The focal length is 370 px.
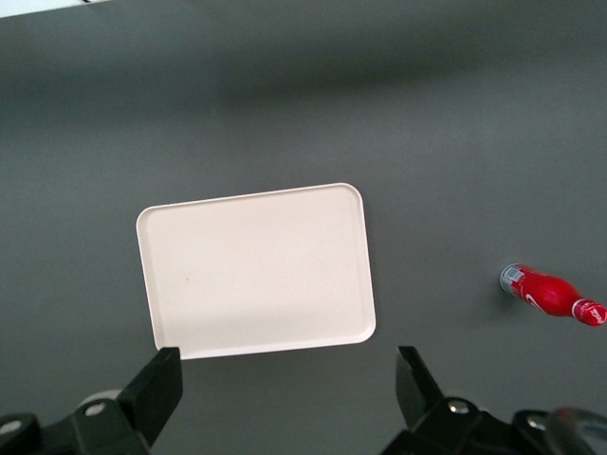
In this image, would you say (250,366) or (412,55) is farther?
(250,366)

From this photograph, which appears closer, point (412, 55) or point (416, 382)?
point (416, 382)

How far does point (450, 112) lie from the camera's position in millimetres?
583

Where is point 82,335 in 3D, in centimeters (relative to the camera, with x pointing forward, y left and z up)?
(63.9, 39.8, -18.9)

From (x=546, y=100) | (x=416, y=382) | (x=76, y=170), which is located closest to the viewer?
(x=416, y=382)

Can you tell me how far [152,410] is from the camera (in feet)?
0.384

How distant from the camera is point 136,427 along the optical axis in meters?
0.106

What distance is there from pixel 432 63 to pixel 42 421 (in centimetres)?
91.5

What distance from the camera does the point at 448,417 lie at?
9.0 cm

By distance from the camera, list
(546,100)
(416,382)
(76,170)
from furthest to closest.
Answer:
(76,170), (546,100), (416,382)

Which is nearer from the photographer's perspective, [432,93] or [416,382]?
[416,382]

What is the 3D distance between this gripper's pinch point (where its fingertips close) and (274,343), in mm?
490

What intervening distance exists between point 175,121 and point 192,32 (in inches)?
5.80

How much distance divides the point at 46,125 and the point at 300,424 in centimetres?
67.2

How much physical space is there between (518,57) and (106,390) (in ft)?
2.923

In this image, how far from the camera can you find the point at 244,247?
0.612 meters

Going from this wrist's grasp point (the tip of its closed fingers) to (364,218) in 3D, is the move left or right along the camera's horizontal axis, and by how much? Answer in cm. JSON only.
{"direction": "right", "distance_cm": 10.3}

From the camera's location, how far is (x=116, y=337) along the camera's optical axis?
0.636 m

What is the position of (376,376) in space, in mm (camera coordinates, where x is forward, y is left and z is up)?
(617, -115, -252)

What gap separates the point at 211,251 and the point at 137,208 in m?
0.147

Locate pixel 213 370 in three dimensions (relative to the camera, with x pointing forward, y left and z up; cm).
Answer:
(63.0, 16.3, -24.7)

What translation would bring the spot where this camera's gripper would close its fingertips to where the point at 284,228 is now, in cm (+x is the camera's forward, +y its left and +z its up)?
(45.2, 3.0, 5.2)

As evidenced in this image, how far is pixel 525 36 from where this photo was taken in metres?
0.570

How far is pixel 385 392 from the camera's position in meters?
0.617

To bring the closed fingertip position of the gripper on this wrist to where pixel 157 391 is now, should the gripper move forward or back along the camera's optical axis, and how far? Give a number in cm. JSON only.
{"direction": "back", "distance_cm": 3.4}

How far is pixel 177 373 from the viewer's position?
0.138 metres

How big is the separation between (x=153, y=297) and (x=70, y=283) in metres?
0.150
